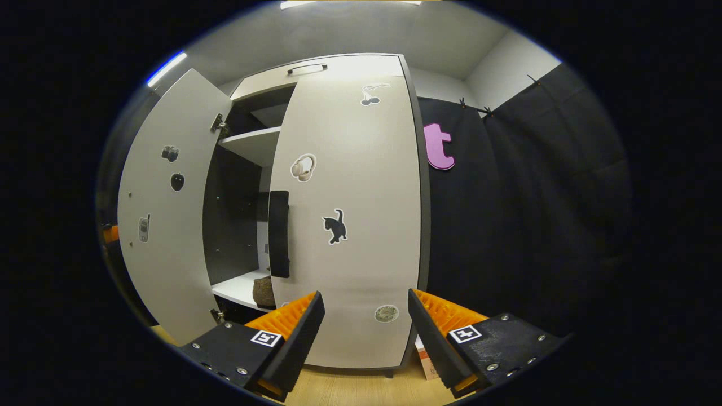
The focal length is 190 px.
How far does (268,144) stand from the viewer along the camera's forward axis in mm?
426

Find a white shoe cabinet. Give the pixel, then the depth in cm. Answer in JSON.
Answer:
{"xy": [344, 214], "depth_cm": 27.9}

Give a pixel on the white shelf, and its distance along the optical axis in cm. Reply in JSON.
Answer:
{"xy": [240, 288], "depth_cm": 35.5}

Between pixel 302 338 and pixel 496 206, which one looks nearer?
pixel 302 338

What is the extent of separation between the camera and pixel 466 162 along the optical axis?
2.434 ft

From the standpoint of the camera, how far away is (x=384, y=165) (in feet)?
0.94

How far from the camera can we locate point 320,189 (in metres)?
0.28

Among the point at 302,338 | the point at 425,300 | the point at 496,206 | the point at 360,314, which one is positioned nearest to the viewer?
the point at 302,338

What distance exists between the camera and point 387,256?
27.0cm

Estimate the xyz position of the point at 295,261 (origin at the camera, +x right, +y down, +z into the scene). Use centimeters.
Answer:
(-11.1, 10.2, 27.2)

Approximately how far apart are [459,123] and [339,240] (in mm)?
966

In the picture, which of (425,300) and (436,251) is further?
(436,251)

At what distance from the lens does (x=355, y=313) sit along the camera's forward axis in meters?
0.26

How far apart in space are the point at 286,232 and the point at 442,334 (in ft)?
0.79

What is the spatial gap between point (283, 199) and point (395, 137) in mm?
220

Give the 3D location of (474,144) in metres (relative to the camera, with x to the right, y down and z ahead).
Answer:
(0.585, -0.377, 0.756)

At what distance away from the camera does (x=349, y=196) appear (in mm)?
282

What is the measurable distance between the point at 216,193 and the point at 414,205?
508mm

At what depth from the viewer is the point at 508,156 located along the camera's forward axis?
66.4cm
